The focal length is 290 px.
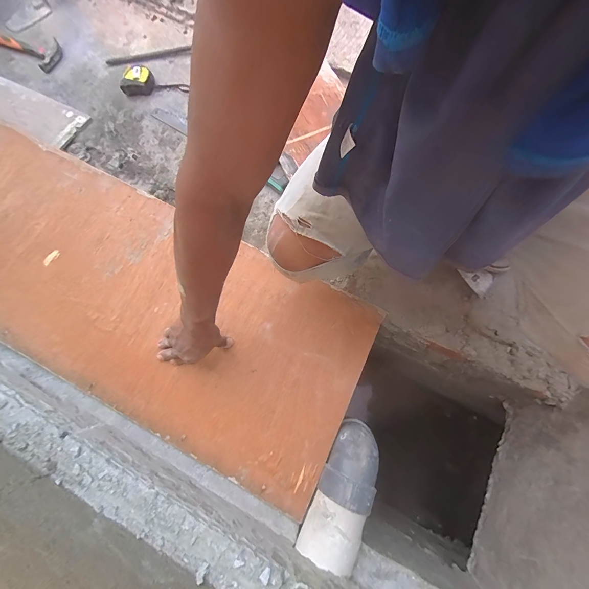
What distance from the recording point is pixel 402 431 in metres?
1.04

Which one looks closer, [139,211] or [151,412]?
[151,412]

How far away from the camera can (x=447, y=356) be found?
639 millimetres

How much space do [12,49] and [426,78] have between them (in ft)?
4.04

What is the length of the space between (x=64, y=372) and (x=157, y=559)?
0.38 metres

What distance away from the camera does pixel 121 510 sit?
41.7 cm

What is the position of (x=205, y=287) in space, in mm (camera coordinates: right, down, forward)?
(-117, -10, 386)

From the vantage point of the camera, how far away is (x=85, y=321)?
0.60 meters

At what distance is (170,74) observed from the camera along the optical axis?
0.82m

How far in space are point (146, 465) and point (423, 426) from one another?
0.91 meters

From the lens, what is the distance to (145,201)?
0.67 m

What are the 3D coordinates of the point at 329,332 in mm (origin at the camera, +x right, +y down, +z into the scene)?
(70, 78, 597)

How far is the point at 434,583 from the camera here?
476mm

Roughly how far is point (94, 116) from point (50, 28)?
37.9 centimetres

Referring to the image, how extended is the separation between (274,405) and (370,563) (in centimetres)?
28.9

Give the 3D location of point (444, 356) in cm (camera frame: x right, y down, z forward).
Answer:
(33.9, 14.1, 66.3)

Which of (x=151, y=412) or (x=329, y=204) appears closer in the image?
(x=329, y=204)

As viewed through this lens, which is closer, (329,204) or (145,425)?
(329,204)

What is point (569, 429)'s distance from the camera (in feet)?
1.72

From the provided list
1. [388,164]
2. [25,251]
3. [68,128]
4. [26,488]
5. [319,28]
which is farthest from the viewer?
[68,128]

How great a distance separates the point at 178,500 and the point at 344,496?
0.837 feet

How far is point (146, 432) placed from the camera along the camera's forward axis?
54.9 cm

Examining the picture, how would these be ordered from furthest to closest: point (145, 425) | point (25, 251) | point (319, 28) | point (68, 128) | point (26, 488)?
point (68, 128)
point (25, 251)
point (145, 425)
point (26, 488)
point (319, 28)
